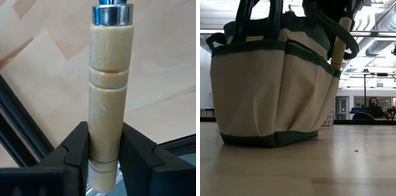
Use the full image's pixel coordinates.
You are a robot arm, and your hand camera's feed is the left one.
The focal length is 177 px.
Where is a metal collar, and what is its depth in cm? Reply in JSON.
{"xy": [112, 13], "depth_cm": 6.2}
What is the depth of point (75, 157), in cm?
6.3
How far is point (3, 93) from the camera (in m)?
0.251
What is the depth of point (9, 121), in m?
0.277
